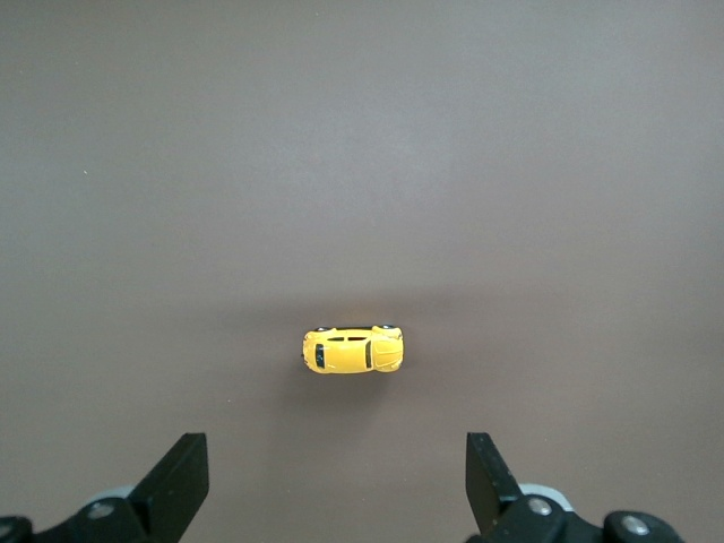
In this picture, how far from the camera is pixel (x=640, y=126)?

0.45 meters

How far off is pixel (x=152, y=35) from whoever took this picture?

0.43 meters

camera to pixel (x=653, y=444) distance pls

0.50 meters

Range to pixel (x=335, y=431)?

0.49 meters

